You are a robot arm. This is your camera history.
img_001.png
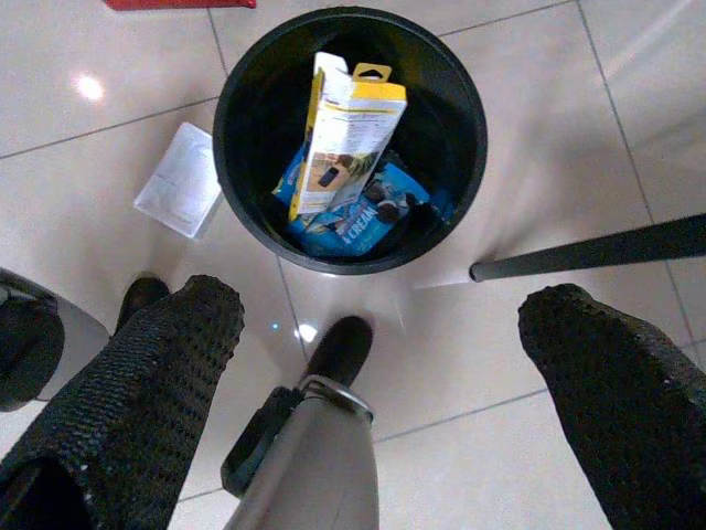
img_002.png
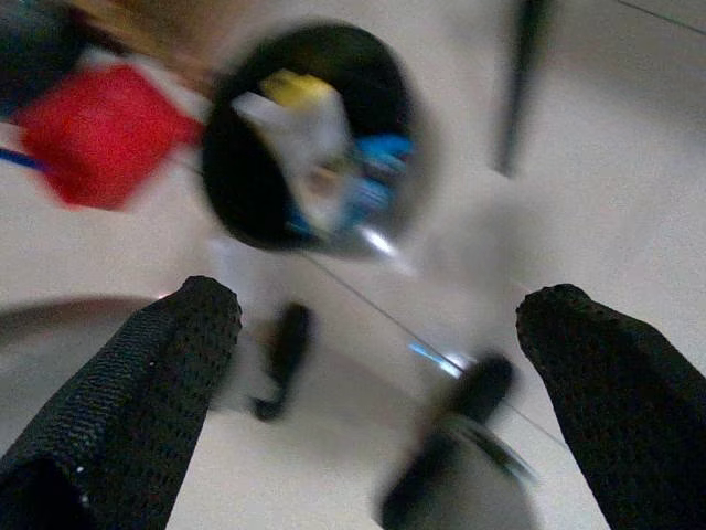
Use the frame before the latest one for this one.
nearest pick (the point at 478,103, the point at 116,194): The point at 478,103.
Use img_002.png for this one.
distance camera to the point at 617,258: 0.563m.
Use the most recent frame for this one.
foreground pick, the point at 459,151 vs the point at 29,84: The point at 459,151.
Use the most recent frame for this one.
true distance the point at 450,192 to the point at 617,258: 0.230m.
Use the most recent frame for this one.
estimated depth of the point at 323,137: 0.560m.
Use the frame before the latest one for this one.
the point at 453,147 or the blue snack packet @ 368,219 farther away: The blue snack packet @ 368,219.
